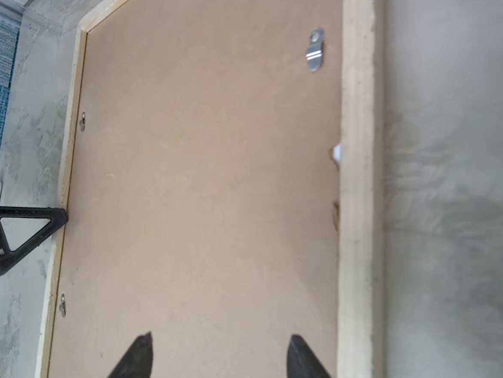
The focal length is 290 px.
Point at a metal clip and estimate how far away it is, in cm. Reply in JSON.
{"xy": [316, 37], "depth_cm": 16.9}
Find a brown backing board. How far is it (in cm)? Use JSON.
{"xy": [202, 248], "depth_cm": 20.5}
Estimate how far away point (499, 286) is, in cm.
11.0
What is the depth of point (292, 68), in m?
0.178
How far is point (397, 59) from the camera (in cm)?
14.2
